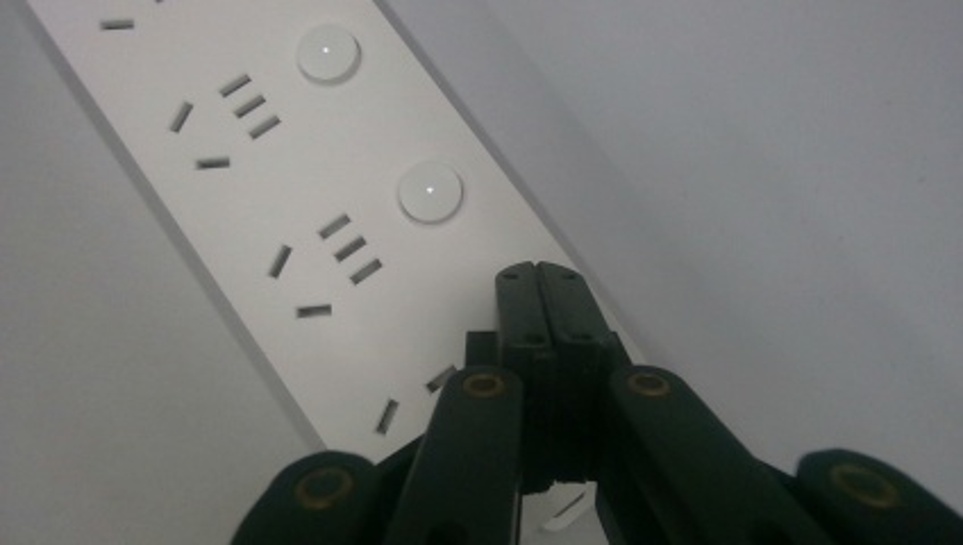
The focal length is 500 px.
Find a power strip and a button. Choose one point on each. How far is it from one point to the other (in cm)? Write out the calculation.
Power strip: pixel (353, 214), depth ≈ 11.1 cm
Button: pixel (430, 187), depth ≈ 11.1 cm
Difference in the image plane ≈ 1.8 cm
Depth difference = 11.1 - 11.1 = 0.0 cm
Distance = √(difference in the image plane² + depth difference²) = √(1.8² + 0.0²) = 1.8 cm
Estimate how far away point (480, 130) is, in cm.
14.7
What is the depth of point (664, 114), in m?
0.15
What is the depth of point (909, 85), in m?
0.15
